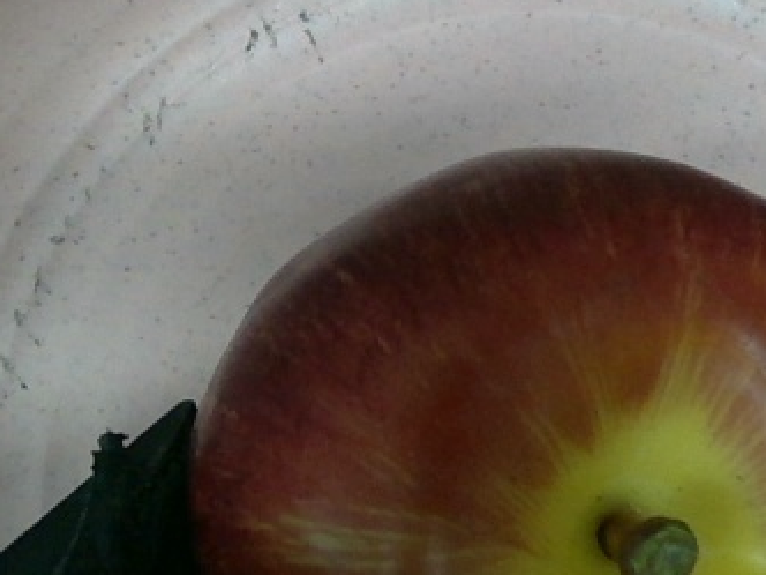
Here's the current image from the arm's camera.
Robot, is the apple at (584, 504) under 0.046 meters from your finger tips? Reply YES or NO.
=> YES
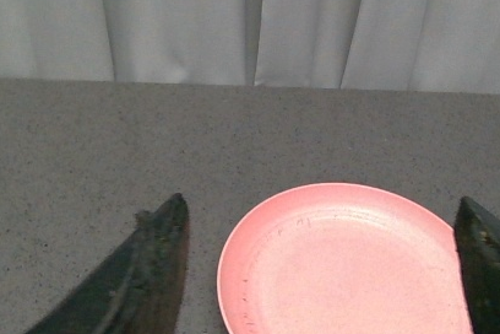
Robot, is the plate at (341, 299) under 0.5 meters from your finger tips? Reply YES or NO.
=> YES
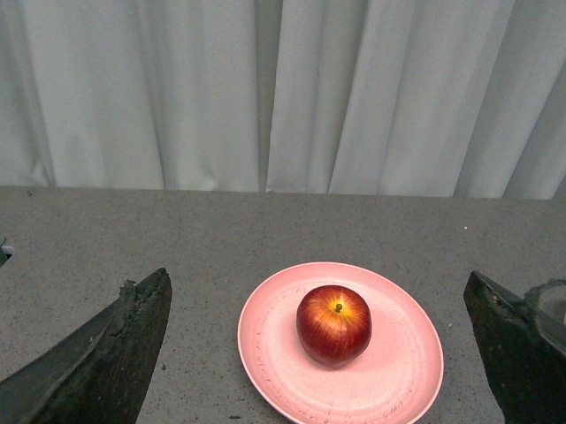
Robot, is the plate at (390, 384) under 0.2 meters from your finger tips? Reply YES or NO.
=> NO
